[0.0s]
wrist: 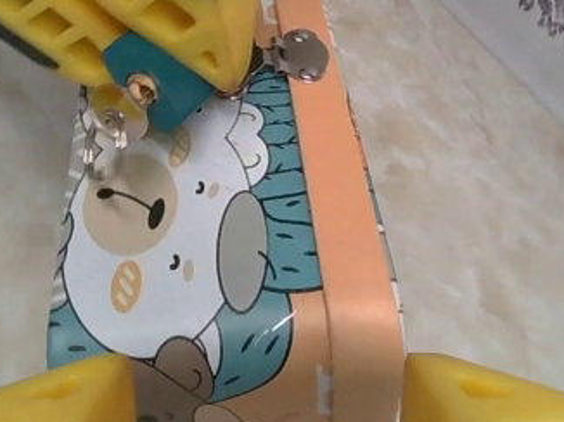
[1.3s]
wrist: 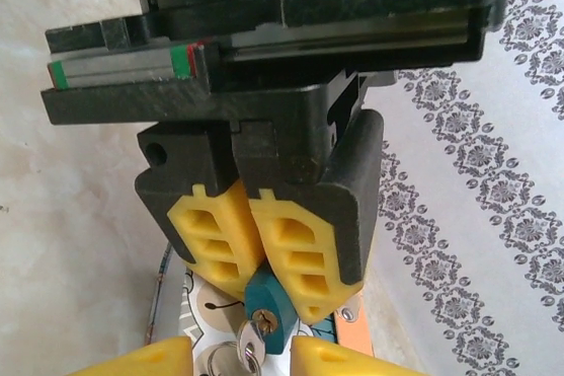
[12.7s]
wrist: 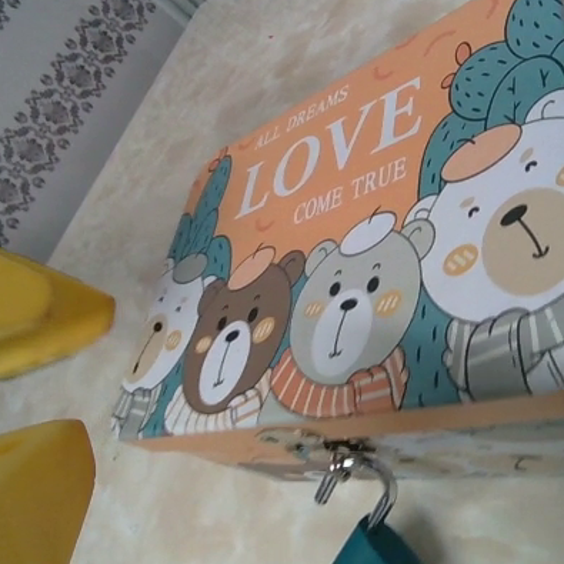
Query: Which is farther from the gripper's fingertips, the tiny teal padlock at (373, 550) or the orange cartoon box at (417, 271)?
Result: The tiny teal padlock.
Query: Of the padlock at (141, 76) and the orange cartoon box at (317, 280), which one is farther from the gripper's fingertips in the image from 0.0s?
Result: The padlock.
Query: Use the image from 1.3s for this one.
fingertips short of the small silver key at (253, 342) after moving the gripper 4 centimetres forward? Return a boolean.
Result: False
